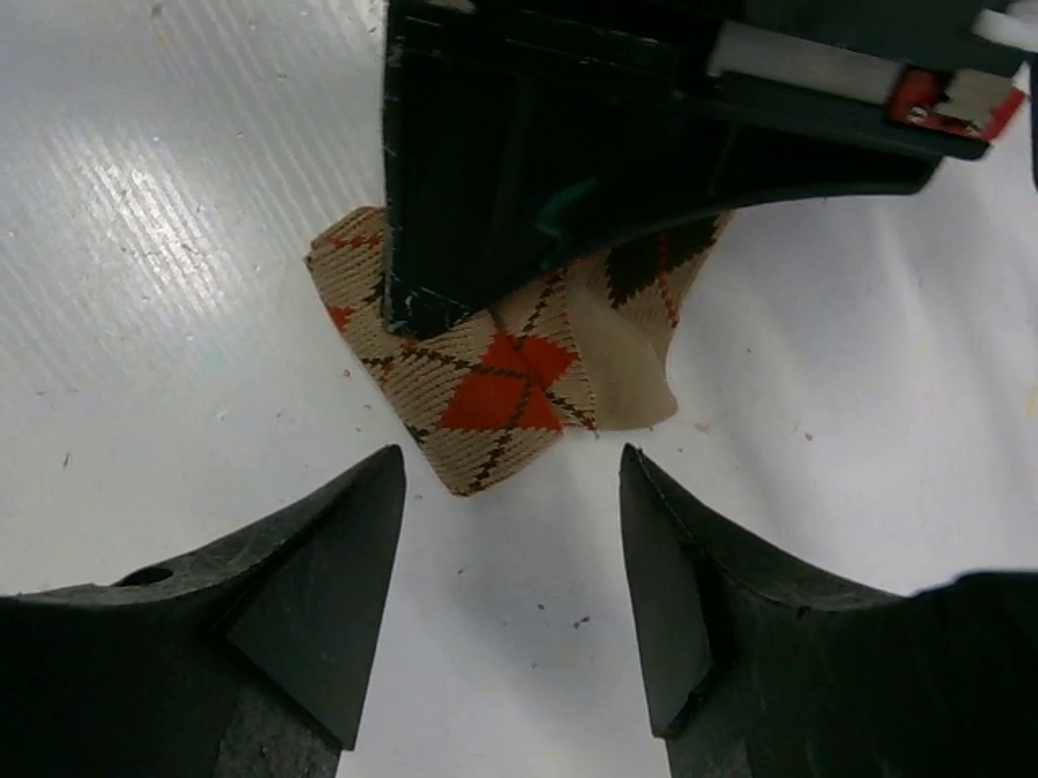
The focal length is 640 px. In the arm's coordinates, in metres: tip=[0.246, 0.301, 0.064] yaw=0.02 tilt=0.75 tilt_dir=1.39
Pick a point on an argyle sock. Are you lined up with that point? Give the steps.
Argyle sock: pixel (506, 370)
Where the gripper would land, going straight down: (494, 436)
Offset right in the image ≈ 0.004 m
Offset up in the image ≈ 0.018 m
Image right, in the arm's axes = (cos(yaw), sin(yaw)) = (cos(0.02), sin(0.02)) = (1.000, 0.020)
Image up, in the arm's axes = (-sin(yaw), cos(yaw)) = (-0.020, 1.000)
Move = offset right * image right + offset up * image up = 0.004 * (1.000, 0.020) + 0.018 * (-0.020, 1.000) = (0.004, 0.018) m
Goal = tip + move = (0.246, 0.301) + (0.004, 0.018) = (0.250, 0.319) m
Length of the move = sqrt(0.004^2 + 0.018^2) = 0.018 m
Lined up (within 0.02 m)? 0.018 < 0.02, so yes
